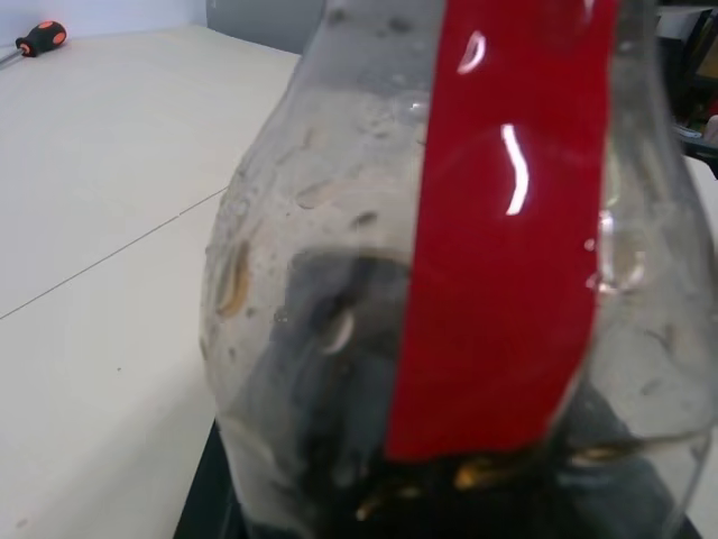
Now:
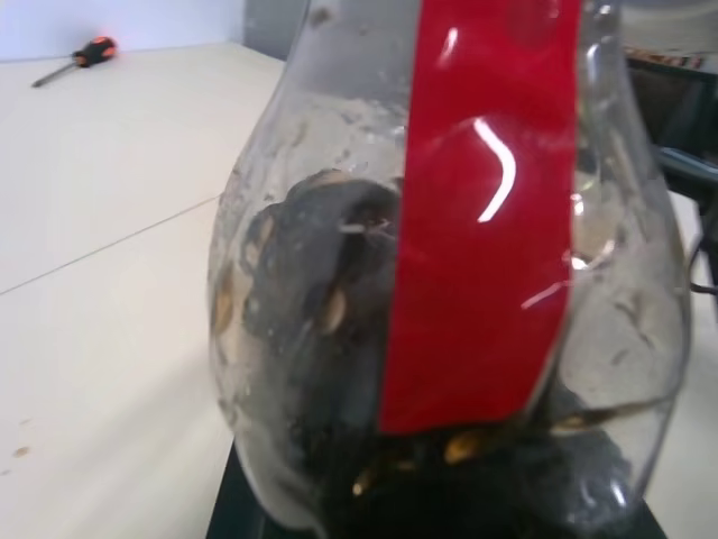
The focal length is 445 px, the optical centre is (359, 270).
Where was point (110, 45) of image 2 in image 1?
[59, 30]
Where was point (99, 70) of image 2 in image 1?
[47, 59]
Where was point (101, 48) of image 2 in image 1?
[49, 35]
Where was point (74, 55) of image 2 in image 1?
[18, 43]
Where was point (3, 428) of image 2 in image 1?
out of view
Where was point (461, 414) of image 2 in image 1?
on the gripper
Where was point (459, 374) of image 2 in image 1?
on the gripper
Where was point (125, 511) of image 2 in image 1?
out of view
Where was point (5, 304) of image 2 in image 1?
out of view
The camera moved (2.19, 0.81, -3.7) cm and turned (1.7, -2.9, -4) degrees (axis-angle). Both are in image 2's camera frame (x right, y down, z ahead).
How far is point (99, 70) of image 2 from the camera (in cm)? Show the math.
Match in image 1: (47, 59)
Lens distortion: small
With the camera's turn undone = (47, 59) rotated by (-1.7, 2.9, 4) degrees = (98, 62)
Shift in y = 62 - 70 = -8 px, too small to triangulate
Depth by eye ≈ 55.9 cm
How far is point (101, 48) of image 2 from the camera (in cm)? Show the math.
Match in image 1: (49, 35)
Lens distortion: small
With the camera's turn undone = (49, 35) rotated by (-1.7, 2.9, 4) degrees = (101, 40)
Shift in y = 40 - 48 = -8 px, too small to triangulate
Depth by eye ≈ 60.6 cm
